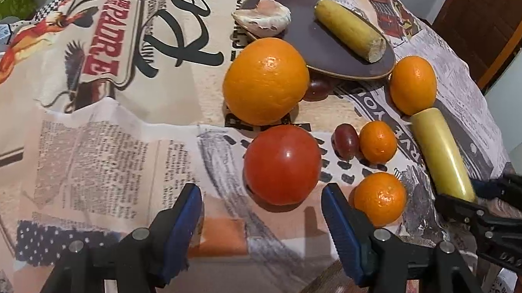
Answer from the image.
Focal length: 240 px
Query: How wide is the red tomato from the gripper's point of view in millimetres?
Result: Roughly 44 millimeters.
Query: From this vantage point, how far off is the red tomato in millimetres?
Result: Roughly 124 millimeters.
